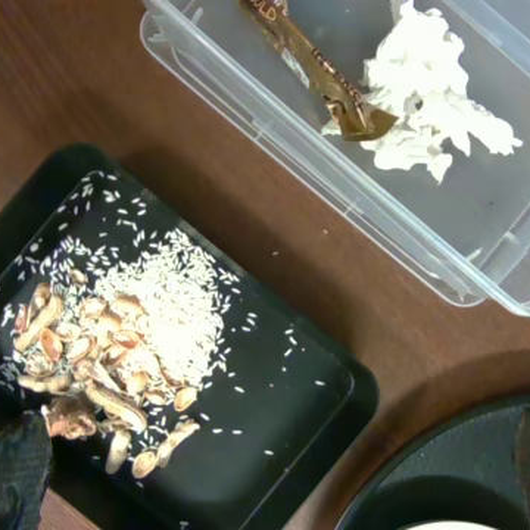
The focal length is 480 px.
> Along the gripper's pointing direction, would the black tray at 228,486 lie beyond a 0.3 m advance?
No.
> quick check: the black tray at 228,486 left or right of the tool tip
Left.
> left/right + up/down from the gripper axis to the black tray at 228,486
0.042 m to the left, 0.223 m down.
